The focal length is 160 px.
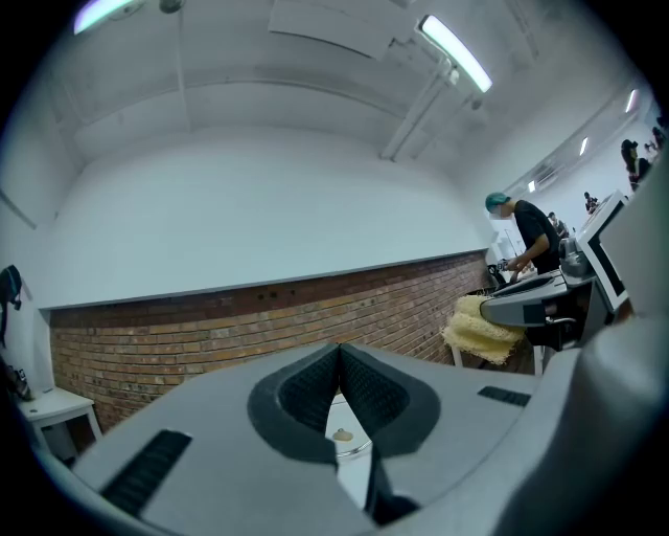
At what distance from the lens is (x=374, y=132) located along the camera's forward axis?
1.644 m

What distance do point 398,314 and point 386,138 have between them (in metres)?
2.196

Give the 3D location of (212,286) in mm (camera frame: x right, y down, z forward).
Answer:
(-614, 101, 664)

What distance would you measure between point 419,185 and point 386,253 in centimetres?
134.4

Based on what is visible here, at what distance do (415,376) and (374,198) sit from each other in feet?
4.755

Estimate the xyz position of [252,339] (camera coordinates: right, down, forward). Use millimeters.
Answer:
(-459, 404, 759)

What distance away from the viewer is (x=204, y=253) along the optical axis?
69.5cm

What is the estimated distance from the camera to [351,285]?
1.087 meters

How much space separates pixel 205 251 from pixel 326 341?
2.806 ft

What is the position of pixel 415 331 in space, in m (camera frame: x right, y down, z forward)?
(0.628, 0.520, 1.128)

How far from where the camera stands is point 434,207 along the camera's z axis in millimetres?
1697

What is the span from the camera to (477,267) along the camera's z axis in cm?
190.9

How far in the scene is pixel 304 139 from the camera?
1323mm

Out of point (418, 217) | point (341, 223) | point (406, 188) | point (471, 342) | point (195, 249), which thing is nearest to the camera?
point (471, 342)

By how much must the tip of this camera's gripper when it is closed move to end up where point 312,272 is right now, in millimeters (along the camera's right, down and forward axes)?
(-145, -16, 766)

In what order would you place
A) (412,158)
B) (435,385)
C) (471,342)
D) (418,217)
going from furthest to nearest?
(412,158)
(418,217)
(471,342)
(435,385)

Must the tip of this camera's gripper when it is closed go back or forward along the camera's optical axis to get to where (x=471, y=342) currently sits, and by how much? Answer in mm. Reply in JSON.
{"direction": "forward", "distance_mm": 41}

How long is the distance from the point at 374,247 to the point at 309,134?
142.0 cm

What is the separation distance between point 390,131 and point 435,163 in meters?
1.315

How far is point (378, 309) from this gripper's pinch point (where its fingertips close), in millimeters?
1057

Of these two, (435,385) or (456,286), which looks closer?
(435,385)

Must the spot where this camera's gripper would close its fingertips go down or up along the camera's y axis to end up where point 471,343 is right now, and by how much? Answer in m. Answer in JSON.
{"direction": "down", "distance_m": 0.045}

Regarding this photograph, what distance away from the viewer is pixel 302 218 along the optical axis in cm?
98.2

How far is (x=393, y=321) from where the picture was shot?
1.095 metres

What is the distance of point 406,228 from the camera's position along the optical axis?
132.3 centimetres

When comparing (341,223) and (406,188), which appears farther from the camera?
(406,188)
